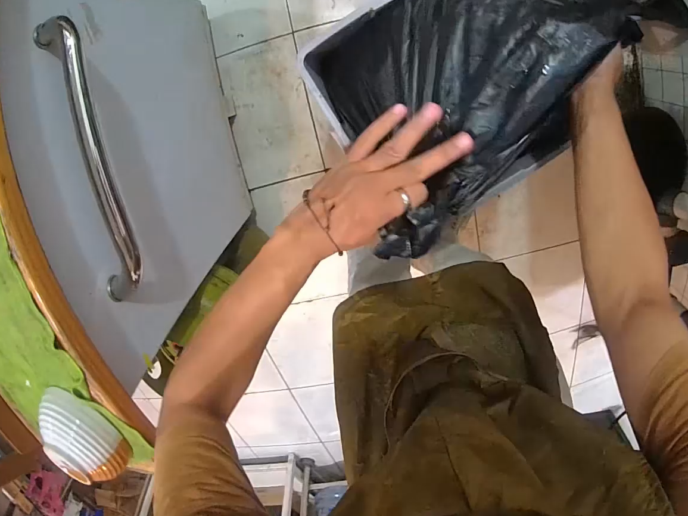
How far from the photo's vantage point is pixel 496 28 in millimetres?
272

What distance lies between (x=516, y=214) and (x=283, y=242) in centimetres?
88.6

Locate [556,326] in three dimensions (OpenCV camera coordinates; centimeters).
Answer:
(78.6, 27.0, 119.8)

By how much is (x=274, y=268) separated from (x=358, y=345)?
29.5cm

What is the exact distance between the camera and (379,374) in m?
0.530

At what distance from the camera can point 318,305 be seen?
1.217 meters

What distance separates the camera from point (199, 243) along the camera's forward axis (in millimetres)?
633

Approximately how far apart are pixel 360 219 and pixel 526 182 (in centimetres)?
84.0

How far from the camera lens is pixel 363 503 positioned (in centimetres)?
23.9

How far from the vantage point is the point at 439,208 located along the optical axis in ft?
1.063

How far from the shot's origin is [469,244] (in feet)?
3.463

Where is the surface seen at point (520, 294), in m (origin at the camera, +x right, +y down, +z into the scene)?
(0.316, 0.070, 0.607)

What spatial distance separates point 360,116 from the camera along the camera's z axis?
0.411 meters

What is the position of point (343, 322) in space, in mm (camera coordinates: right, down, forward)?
(-3, 113, 642)

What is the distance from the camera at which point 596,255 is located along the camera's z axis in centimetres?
29.5
